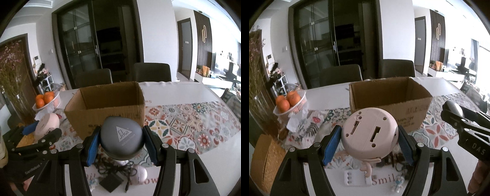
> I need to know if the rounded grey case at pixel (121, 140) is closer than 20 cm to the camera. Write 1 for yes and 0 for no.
1
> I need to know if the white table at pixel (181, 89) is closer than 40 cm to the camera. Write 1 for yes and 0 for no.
0
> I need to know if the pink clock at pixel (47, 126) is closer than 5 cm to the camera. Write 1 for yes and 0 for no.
0
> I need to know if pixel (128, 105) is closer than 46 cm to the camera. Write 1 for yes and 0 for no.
1
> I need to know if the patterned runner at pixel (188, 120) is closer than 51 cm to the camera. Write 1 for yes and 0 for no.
1
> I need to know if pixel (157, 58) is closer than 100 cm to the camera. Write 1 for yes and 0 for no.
0
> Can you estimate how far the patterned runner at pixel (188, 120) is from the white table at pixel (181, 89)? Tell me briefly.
Around 30.1 cm.
